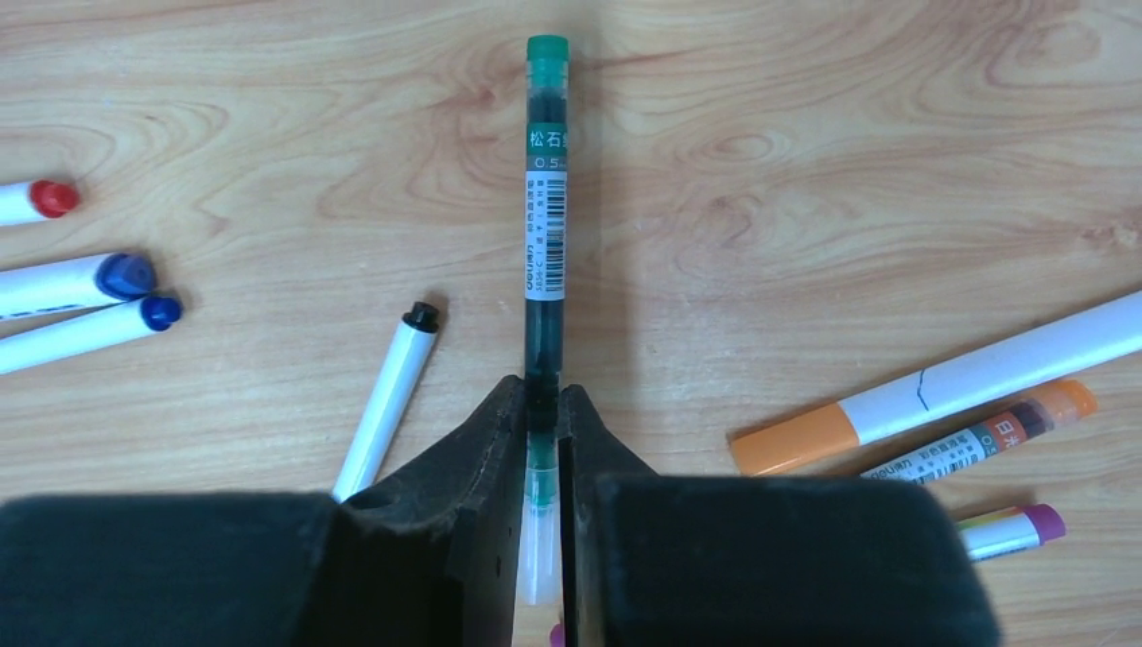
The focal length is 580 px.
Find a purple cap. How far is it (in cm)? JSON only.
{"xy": [1048, 525], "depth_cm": 15.0}
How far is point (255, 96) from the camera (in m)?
0.143
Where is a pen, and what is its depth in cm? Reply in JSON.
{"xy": [105, 279], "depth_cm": 14.5}
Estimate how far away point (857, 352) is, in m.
0.151
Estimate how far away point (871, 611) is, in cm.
3.0
